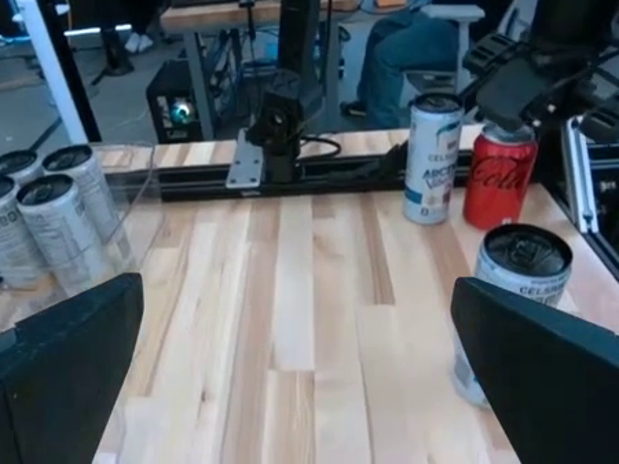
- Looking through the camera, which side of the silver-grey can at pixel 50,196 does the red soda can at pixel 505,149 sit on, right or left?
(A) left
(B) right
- B
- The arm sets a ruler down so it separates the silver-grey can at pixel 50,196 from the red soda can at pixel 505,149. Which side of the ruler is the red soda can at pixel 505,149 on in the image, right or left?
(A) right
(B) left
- A
